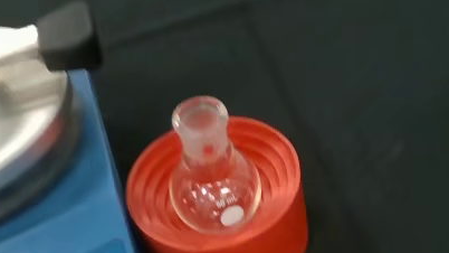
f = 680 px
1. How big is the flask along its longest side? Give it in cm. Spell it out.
Seven centimetres
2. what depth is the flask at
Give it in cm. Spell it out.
Thirty-four centimetres
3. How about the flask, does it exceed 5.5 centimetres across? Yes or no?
No
